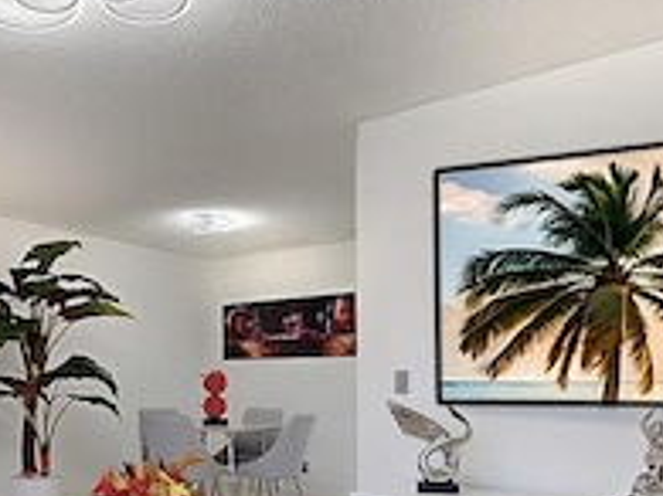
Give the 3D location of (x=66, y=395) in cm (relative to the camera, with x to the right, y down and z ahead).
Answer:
(-219, 121, 562)

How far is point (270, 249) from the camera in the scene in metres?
7.24

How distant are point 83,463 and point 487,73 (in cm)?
442

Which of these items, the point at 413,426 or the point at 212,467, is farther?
the point at 212,467

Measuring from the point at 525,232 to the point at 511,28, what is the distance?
0.75m

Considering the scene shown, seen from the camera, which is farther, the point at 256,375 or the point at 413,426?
the point at 256,375

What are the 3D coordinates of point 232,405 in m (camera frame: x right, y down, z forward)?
(-1.04, 1.60, 7.19)

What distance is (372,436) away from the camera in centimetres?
353

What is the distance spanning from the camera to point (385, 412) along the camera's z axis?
11.6ft

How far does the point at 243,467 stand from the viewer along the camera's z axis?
5.19m

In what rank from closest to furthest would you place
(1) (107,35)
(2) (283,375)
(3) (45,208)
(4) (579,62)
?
(1) (107,35) < (4) (579,62) < (3) (45,208) < (2) (283,375)

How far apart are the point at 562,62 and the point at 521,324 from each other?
3.50 feet

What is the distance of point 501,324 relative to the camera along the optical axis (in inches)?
125

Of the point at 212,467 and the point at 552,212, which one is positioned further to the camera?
the point at 212,467

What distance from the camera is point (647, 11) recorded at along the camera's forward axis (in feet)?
10.1

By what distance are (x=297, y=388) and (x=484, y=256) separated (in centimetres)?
404

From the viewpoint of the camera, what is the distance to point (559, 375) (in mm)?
3067

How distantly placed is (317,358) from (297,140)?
3.20 meters

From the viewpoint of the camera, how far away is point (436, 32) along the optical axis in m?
3.05

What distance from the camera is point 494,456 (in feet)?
10.8

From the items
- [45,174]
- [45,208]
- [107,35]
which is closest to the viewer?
[107,35]

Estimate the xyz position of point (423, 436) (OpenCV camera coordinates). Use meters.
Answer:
(0.34, 0.79, 3.08)

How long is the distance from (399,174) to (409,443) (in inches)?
49.3
